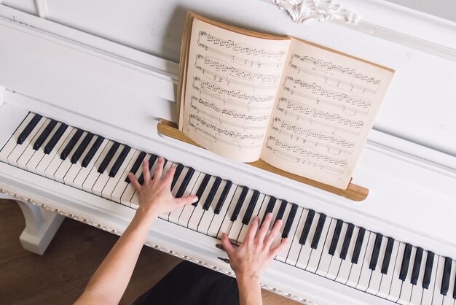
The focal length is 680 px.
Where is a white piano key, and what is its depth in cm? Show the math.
Pixel: (347, 260)
Edges: (340, 282), (357, 227)
Size in the image = sqrt((357 - 340)^2 + (282 - 227)^2) = 58 px
Actual size: about 13.8 cm
Distance = focal length * actual size / size in the image = 680 * 13.8 / 58 = 161.8 cm
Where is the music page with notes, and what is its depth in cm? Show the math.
Pixel: (323, 113)
Edges: (303, 176), (344, 55)
Size in the image = sqrt((344 - 303)^2 + (176 - 55)^2) = 128 px
Actual size: about 26.0 cm
Distance = focal length * actual size / size in the image = 680 * 26.0 / 128 = 138.1 cm
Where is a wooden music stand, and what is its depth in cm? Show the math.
Pixel: (260, 164)
Edges: (158, 126), (365, 198)
Size in the image = sqrt((365 - 158)^2 + (198 - 126)^2) = 219 px
Actual size: about 50.2 cm
Distance = focal length * actual size / size in the image = 680 * 50.2 / 219 = 155.9 cm
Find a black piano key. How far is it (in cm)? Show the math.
Pixel: (446, 276)
Edges: (443, 295), (449, 257)
Size in the image = sqrt((449 - 443)^2 + (295 - 257)^2) = 38 px
Actual size: about 9.0 cm
Distance = focal length * actual size / size in the image = 680 * 9.0 / 38 = 161.1 cm
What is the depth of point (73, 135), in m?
1.734
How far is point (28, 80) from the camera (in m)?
1.655
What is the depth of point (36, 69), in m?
1.618
